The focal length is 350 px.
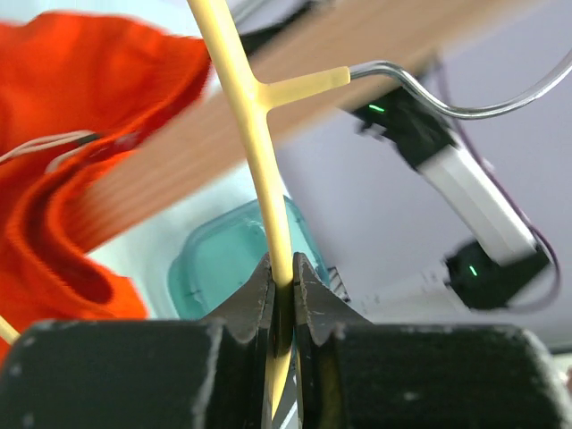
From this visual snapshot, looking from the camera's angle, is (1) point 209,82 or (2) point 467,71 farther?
(2) point 467,71

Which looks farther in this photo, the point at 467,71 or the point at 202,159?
the point at 467,71

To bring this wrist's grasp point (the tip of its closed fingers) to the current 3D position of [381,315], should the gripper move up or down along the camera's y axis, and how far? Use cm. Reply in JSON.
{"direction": "down", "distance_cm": 15.0}

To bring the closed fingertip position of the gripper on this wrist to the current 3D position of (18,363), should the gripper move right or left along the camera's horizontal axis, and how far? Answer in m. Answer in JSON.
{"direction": "left", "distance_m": 0.023}

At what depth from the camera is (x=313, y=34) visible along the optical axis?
18.2 centimetres

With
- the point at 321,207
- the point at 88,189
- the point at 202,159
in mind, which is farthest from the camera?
the point at 321,207

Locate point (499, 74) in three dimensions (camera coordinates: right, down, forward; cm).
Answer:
(44.6, -30.3, 73.3)

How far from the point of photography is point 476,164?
0.410m

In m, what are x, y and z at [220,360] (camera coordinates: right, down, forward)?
(-0.007, 0.015, 0.036)

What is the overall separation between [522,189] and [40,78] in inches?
34.90

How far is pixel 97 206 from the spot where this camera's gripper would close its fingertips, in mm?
201

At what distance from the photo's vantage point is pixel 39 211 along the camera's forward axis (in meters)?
0.261

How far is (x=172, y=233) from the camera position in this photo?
0.561 m

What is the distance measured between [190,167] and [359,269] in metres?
0.784

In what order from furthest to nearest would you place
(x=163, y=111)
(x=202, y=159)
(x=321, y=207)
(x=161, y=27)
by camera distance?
(x=321, y=207)
(x=161, y=27)
(x=163, y=111)
(x=202, y=159)

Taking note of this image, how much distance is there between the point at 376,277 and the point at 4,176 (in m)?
0.831

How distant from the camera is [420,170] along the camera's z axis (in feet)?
1.367

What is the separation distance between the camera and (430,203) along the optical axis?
2.787 ft

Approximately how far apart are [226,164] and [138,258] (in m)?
0.329

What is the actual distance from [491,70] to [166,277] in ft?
2.511

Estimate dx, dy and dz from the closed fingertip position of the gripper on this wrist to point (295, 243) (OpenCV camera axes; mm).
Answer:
(16, 41, 631)

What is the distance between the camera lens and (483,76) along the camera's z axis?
29.32 inches

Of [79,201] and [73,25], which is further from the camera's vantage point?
[73,25]

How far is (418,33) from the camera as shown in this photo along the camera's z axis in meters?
0.170

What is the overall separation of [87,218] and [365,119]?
1.012ft

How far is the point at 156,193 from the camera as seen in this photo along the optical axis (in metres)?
0.261

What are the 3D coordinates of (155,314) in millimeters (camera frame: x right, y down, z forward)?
(-186, 135, 485)
